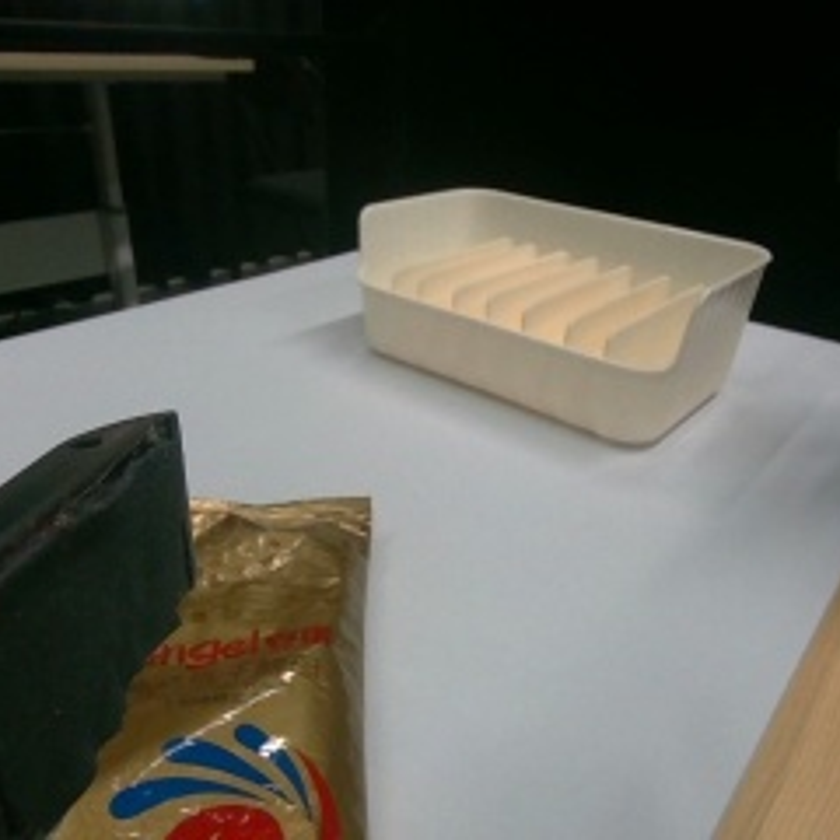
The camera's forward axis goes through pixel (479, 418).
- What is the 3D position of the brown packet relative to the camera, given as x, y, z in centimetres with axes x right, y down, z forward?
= (-6.4, 8.8, 19.6)
